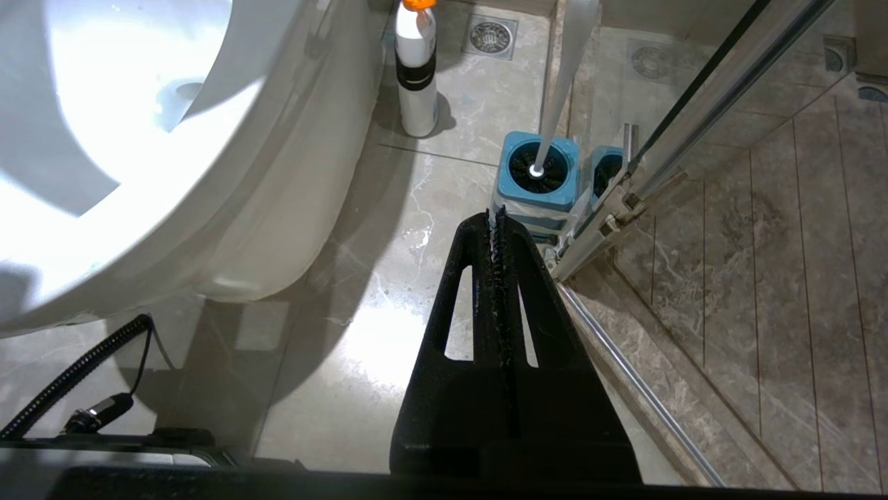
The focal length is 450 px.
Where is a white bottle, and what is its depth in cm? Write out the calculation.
Location: (416, 70)
Endpoints: (396, 69), (436, 68)
Span in the image = √((436 − 396)² + (69 − 68)²) = 40 px
Actual span ≈ 5.5 cm
Distance from the camera = focal length × actual span / span in the image = 450 × 5.5 / 40 = 61.9 cm
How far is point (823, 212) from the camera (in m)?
0.72
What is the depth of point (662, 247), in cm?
69.1
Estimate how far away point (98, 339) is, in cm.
65.1
